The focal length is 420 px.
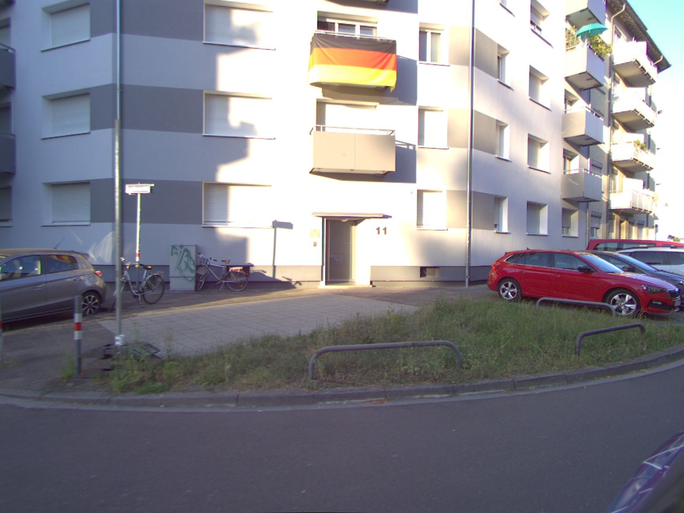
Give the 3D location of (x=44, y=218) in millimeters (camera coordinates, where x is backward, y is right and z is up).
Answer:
(-13609, -9958, 1229)

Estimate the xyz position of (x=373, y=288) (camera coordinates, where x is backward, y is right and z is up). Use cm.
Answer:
(-1371, 101, -100)

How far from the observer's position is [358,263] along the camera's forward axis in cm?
1541

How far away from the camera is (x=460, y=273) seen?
50.2 ft

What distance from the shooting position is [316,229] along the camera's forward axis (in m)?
14.1

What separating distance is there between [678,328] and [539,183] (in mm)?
12411

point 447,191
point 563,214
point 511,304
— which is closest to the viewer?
point 511,304

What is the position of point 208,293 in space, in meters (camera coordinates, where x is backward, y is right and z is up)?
(-12.30, -3.94, -1.04)

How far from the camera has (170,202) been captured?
12948 mm

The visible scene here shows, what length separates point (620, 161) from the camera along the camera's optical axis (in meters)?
27.6

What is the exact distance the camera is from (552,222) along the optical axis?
65.8 ft

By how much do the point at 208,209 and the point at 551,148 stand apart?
51.1ft

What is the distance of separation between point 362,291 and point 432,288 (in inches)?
103

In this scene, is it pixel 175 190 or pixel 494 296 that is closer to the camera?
pixel 494 296

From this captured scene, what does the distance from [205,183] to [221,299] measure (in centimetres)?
441

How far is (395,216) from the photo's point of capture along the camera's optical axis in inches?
579

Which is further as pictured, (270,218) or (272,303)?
(270,218)

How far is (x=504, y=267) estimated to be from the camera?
12.2 metres

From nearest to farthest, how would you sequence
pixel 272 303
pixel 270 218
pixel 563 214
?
1. pixel 272 303
2. pixel 270 218
3. pixel 563 214

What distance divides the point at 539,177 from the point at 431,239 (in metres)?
7.29

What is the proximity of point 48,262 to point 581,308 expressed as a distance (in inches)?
448

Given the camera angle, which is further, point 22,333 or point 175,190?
point 175,190

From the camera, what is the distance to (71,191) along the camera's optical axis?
13.6m
